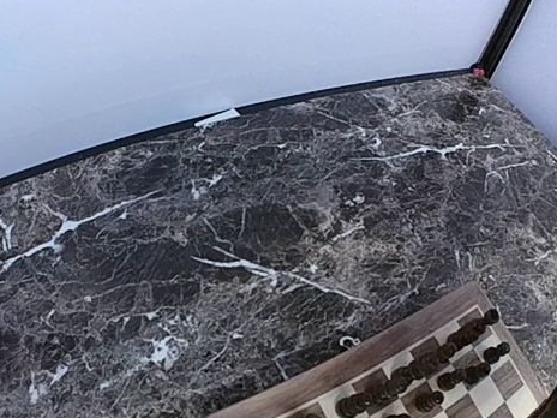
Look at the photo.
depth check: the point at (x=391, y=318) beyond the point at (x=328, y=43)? nope
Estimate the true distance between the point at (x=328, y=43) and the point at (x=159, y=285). approximately 39.1cm
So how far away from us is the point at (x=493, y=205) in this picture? approximately 48.9cm
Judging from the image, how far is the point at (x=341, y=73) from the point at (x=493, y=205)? approximately 29.1cm
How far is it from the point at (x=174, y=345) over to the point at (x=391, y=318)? approximately 20.0cm
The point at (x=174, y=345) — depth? approximately 32.2cm
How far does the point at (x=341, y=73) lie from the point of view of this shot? approximately 59.7cm
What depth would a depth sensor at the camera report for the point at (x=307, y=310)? approximately 36.2cm
